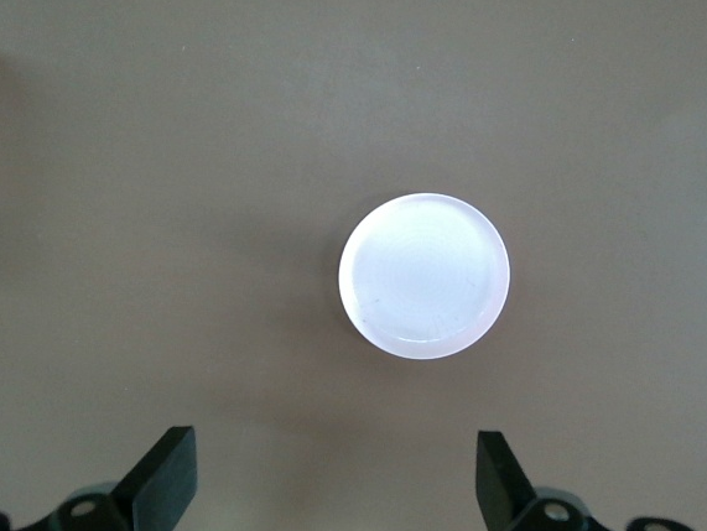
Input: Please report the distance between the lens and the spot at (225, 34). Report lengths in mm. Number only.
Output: 487
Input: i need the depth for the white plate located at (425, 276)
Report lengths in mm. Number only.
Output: 531
